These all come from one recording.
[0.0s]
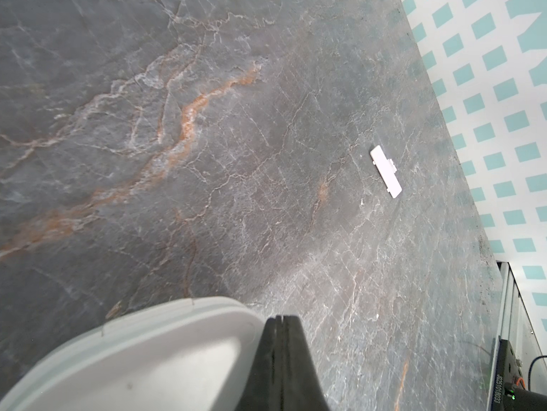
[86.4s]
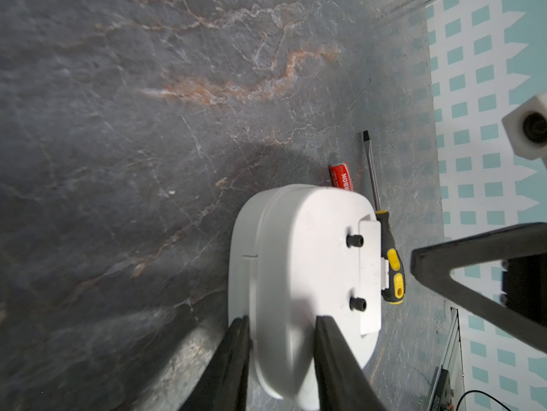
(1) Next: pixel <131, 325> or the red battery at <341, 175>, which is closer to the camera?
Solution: pixel <131, 325>
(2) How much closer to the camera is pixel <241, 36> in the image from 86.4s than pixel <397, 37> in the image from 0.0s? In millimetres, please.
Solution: 269
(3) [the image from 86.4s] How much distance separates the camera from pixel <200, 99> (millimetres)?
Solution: 107
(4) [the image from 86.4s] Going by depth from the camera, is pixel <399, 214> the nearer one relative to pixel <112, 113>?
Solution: no
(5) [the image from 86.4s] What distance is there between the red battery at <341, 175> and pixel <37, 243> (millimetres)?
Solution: 166
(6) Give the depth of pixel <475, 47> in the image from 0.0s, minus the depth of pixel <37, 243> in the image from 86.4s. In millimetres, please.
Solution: 380
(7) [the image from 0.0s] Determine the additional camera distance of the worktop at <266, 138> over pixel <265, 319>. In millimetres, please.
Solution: 29
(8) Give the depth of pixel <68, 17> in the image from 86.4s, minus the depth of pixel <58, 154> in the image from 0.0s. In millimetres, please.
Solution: -25
